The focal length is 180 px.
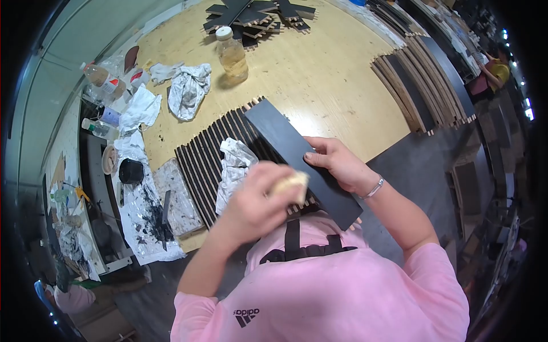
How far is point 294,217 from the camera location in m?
0.42

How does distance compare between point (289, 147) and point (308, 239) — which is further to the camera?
point (308, 239)

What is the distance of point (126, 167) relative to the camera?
459 mm

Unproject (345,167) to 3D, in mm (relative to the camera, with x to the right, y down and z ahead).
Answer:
(110, 2, 251)

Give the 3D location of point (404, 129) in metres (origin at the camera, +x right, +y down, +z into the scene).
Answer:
(0.452, -0.125, 0.467)

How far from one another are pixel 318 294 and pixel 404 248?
208mm

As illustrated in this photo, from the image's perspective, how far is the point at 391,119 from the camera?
1.565 ft

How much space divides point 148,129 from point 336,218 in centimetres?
65.5

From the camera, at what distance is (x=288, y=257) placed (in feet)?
1.01

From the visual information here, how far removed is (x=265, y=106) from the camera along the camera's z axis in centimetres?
31.8

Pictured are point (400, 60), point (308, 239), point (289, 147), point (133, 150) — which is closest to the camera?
point (289, 147)

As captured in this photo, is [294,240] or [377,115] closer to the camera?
[294,240]

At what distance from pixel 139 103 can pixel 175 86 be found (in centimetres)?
20.7

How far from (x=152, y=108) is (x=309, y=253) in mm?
677

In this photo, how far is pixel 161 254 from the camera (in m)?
0.47

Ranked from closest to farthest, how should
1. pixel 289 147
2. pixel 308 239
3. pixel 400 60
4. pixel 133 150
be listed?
1. pixel 289 147
2. pixel 308 239
3. pixel 400 60
4. pixel 133 150

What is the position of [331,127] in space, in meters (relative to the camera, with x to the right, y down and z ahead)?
(0.171, -0.112, 0.482)

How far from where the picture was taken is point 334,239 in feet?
1.11

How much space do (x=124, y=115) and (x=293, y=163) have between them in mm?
686

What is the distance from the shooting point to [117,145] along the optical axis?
505 millimetres

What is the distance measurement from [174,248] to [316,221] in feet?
1.50

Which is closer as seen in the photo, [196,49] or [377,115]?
[377,115]

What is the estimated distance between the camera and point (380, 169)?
51.55 inches
